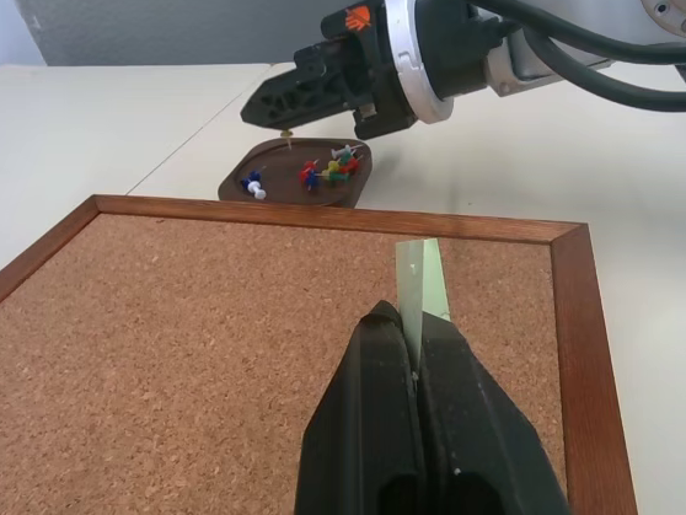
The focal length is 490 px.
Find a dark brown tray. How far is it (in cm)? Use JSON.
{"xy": [282, 162], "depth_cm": 32.7}
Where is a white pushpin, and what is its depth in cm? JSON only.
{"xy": [255, 187], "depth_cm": 29.6}
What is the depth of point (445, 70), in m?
0.21
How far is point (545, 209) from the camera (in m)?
0.27
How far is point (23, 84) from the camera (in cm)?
58.0
